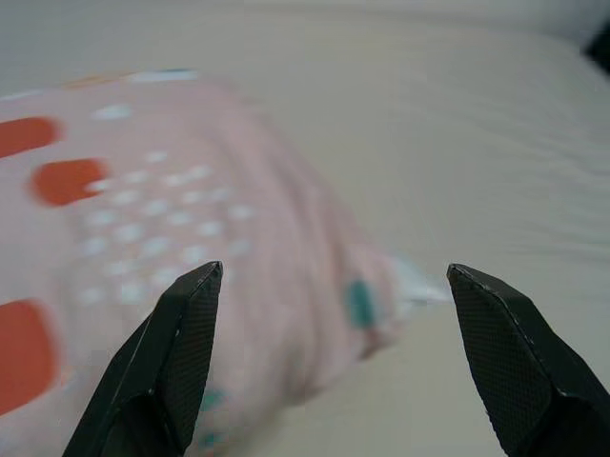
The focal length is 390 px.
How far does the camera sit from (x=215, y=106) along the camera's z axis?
0.353m

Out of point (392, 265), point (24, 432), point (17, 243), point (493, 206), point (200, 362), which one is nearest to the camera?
point (200, 362)

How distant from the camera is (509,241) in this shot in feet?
1.721

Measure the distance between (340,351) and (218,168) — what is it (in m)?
0.165

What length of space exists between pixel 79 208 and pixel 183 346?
22.2cm

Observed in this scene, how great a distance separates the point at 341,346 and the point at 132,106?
0.863 ft

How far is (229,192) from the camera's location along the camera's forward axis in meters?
0.287

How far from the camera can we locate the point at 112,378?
0.068 metres

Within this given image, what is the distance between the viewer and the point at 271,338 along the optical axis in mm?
257

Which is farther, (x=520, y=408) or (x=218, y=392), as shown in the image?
(x=218, y=392)

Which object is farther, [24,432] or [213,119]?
[213,119]

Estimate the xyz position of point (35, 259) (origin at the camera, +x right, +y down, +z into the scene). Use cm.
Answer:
(-16.5, 2.1, 23.4)

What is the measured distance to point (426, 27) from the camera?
840 millimetres

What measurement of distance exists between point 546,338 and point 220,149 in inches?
10.86

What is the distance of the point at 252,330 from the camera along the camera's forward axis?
0.253 m

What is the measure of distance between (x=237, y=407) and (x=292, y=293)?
82 mm

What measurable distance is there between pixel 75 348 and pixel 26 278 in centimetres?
5.3

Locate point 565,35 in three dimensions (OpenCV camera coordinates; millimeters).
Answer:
(621, -454, 924)

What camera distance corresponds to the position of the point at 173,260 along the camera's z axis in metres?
0.252

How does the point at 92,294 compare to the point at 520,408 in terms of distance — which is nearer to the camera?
the point at 520,408

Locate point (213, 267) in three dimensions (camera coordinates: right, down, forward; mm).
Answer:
(-26, 12, 110)

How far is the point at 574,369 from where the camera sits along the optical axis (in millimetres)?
69

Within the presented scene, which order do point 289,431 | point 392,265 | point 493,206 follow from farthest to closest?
point 493,206, point 289,431, point 392,265
